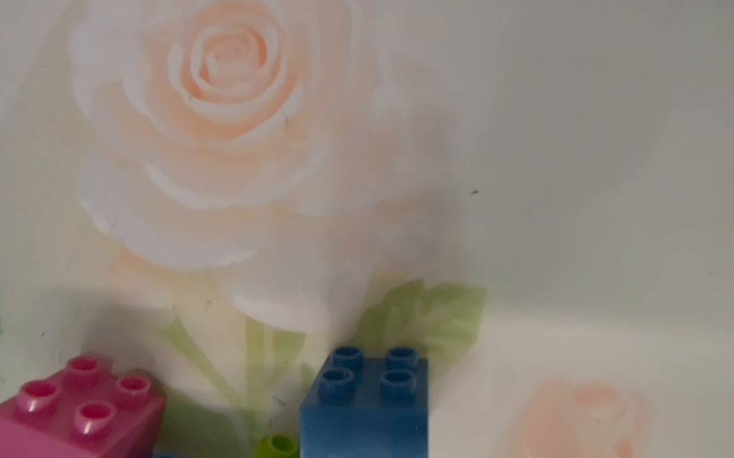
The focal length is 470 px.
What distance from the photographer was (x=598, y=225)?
0.139 metres

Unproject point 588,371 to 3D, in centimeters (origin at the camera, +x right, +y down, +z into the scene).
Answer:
(7.2, 4.3, 14.6)

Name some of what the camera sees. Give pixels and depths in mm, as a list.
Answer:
- dark-blue brick (362, 429): 117 mm
- pink brick (67, 440): 141 mm

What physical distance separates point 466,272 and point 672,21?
92 millimetres

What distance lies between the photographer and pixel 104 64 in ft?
0.500

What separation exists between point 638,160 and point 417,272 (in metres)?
0.075

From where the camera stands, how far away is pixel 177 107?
149 millimetres

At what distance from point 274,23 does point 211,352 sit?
0.099 m

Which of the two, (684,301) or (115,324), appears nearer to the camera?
(684,301)

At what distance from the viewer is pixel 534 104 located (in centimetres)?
13.6

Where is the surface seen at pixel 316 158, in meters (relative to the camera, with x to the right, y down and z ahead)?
(-0.015, -0.020, 0.146)

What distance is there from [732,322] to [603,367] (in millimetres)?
41

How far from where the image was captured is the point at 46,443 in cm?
14.1

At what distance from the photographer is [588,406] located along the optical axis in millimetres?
148

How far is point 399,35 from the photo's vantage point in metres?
0.138

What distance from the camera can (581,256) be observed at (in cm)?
14.1

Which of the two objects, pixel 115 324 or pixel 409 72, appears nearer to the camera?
pixel 409 72
